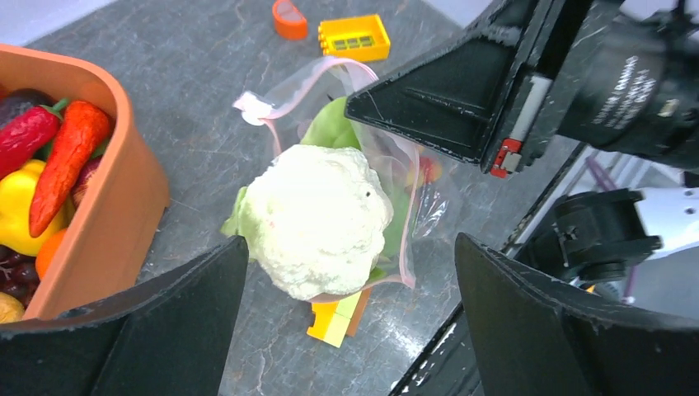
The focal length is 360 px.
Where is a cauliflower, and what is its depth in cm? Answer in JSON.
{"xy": [314, 209], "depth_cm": 20.8}
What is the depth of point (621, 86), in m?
0.152
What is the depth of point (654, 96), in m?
0.151
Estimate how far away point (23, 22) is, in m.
0.524
